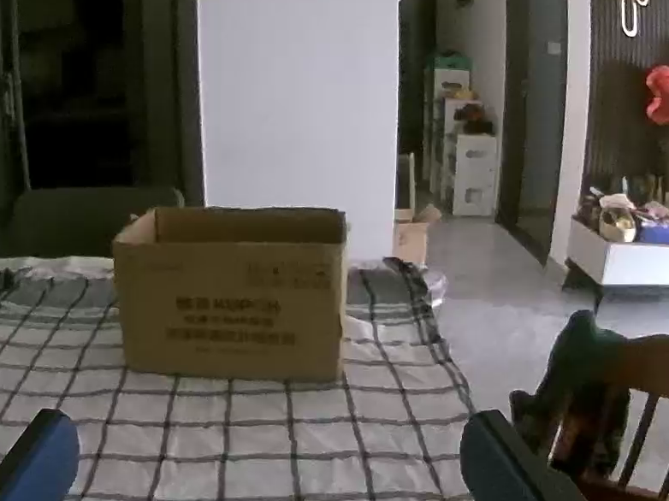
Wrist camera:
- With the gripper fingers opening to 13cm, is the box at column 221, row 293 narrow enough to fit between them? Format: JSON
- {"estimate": false}
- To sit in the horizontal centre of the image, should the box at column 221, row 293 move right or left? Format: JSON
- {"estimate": "right"}
